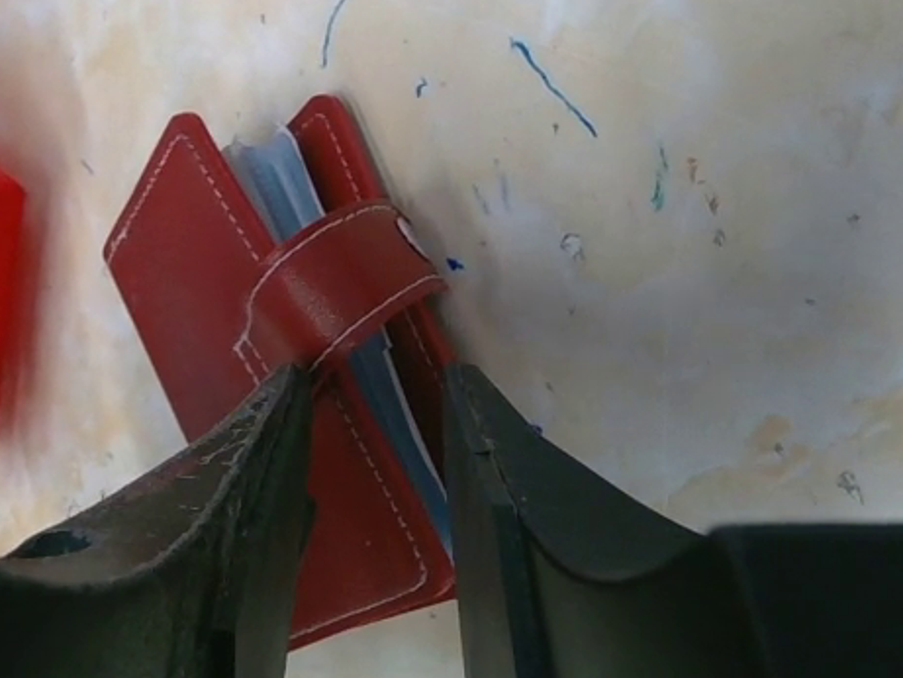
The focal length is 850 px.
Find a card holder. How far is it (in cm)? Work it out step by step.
Location: (247, 304)
Endpoints: (216, 145), (426, 603)
Span in pixels = √((426 - 216)² + (603 - 145)²) = 504 px
Physical span ≈ 9.7 cm
Distance from the camera = focal length × physical span / span in pixels = 850 × 9.7 / 504 = 16.4 cm
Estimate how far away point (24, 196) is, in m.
0.272
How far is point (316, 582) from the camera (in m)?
0.170
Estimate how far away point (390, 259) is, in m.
0.151
